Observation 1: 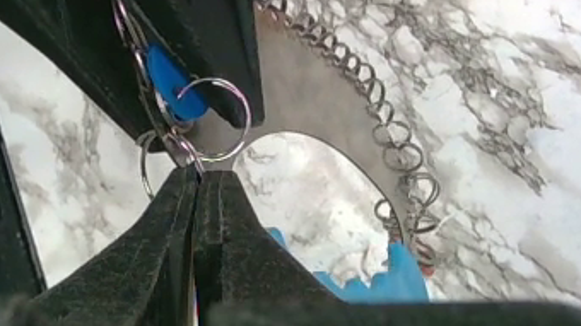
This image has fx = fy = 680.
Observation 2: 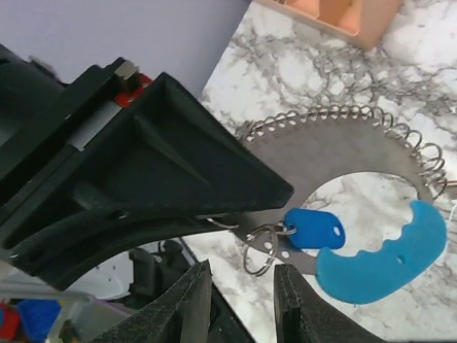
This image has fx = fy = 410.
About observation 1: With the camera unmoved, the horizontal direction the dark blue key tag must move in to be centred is right.
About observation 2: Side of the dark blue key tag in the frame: right.
